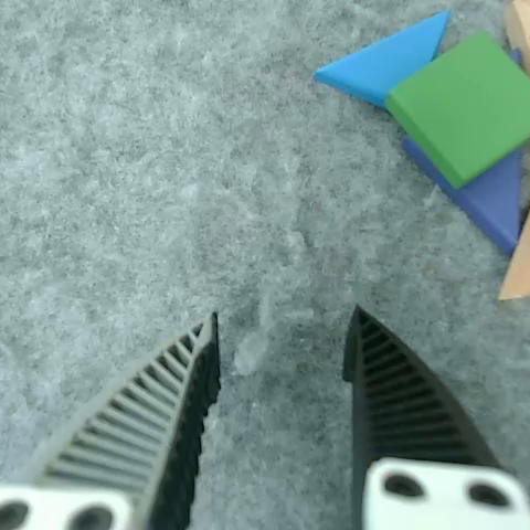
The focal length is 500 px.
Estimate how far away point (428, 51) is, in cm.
15.5
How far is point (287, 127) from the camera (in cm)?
16.2
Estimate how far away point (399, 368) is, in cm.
10.6
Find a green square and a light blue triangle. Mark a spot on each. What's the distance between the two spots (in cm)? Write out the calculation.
Green square: at (470, 107), depth ≈ 14.4 cm
Light blue triangle: at (366, 74), depth ≈ 15.4 cm
Gap across the image ≈ 3.1 cm
Depth gap = 15.4 - 14.4 = 1.0 cm
Straight-line distance = sqrt(gap across the image^2 + depth gap^2) = sqrt(3.1^2 + 1.0^2) = 3.3 cm
